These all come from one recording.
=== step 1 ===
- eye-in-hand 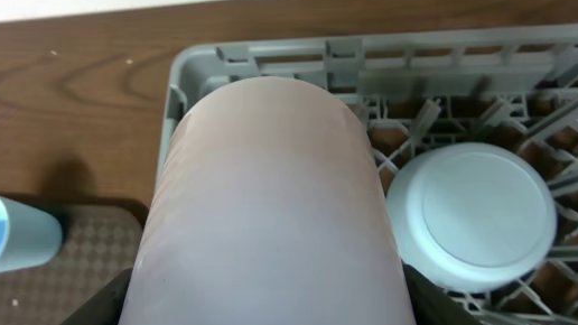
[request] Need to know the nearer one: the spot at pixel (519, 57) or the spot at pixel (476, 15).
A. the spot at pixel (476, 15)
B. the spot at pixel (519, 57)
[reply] B. the spot at pixel (519, 57)
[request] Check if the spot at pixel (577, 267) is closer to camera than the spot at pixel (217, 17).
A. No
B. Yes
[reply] B. Yes
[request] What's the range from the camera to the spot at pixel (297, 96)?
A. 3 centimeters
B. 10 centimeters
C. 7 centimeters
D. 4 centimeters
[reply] B. 10 centimeters
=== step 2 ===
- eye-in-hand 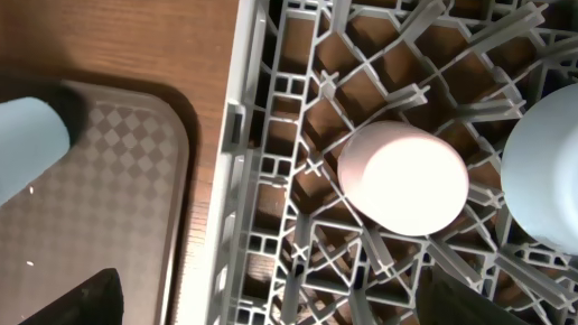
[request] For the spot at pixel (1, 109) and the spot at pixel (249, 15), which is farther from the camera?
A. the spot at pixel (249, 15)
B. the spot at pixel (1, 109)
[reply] B. the spot at pixel (1, 109)
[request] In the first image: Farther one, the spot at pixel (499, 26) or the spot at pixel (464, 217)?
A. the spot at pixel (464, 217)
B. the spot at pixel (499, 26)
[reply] B. the spot at pixel (499, 26)
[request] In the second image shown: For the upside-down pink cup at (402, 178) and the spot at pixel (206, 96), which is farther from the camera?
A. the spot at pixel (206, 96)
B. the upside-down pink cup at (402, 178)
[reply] A. the spot at pixel (206, 96)
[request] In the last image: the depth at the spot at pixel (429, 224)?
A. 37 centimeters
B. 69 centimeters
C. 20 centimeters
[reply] C. 20 centimeters
